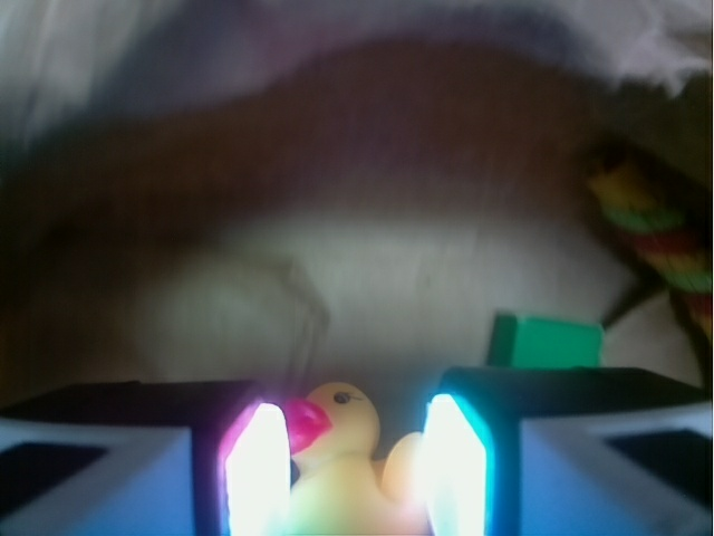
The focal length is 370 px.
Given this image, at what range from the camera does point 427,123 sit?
10.6cm

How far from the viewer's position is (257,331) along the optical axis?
12.2cm

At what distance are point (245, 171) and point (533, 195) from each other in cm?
9.4

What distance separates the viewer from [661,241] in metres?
0.104

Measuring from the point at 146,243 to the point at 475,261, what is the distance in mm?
112

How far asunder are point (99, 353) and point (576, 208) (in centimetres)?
16.9

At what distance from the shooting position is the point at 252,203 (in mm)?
119

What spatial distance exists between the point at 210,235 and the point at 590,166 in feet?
0.396

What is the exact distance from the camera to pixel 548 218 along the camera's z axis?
124 mm

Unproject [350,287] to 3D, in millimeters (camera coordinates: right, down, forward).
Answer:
(4, 5, 124)

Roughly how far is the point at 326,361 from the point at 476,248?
0.209 ft

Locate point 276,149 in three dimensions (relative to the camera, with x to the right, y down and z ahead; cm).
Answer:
(-1.9, -3.8, 11.2)

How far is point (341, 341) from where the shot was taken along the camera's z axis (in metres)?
0.123

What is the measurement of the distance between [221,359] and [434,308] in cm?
7.3

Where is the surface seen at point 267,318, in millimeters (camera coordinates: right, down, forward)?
(-24, 15, 122)

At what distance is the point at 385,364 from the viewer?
4.87 inches

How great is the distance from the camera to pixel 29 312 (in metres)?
0.119

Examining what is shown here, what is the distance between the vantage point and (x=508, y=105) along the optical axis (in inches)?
3.84
